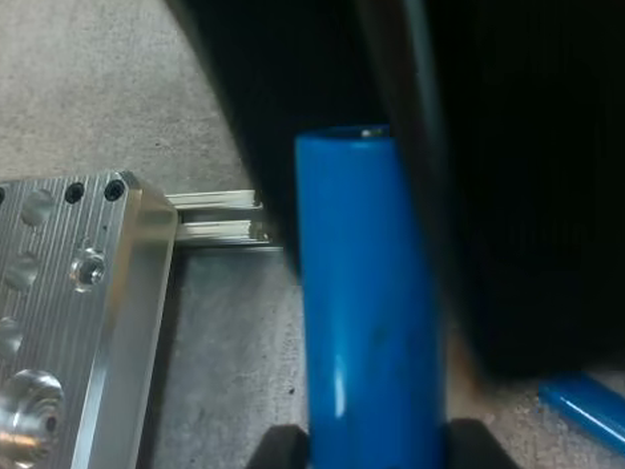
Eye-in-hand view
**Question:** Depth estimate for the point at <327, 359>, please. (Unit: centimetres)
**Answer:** 7.6

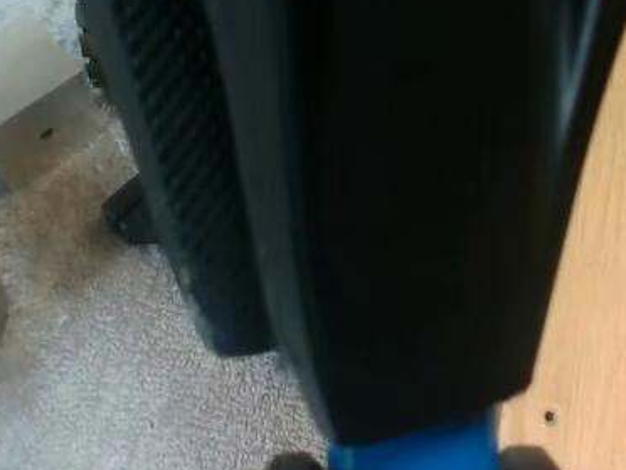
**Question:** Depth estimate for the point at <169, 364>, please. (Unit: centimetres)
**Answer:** 32.4

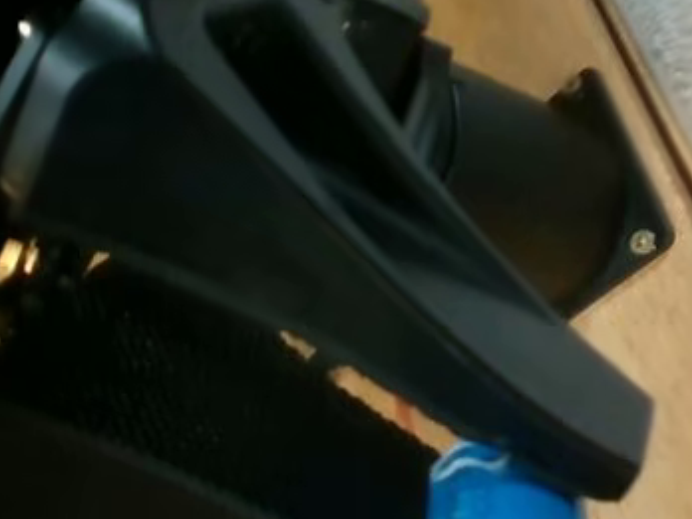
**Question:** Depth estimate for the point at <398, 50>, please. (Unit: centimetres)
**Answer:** 34.2

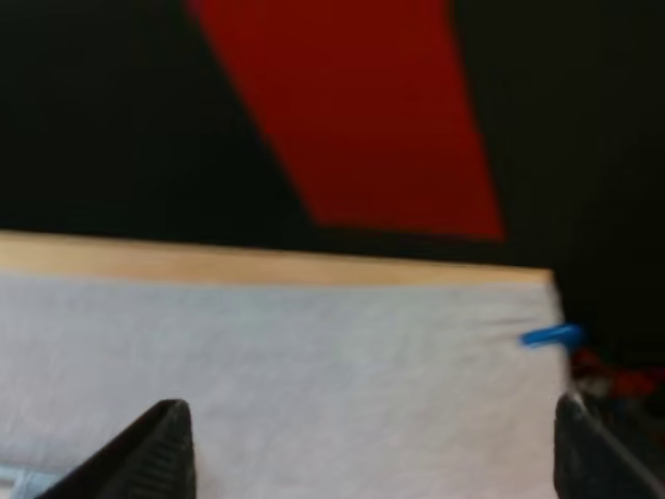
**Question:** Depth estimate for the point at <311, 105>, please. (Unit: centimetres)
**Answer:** 65.2

